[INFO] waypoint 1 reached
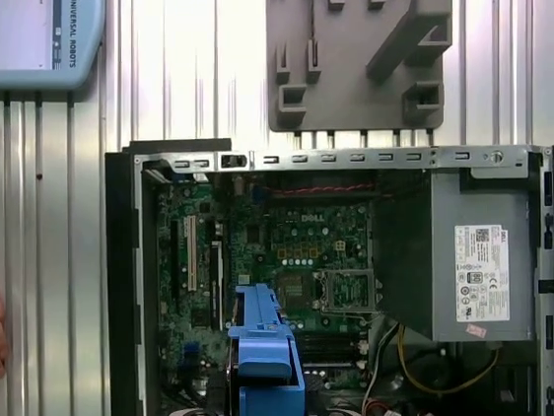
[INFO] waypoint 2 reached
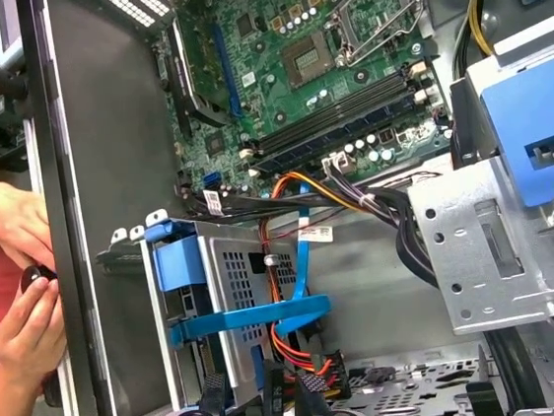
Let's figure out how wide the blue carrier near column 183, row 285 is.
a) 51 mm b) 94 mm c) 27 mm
c
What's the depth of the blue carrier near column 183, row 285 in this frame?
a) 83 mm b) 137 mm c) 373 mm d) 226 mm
d
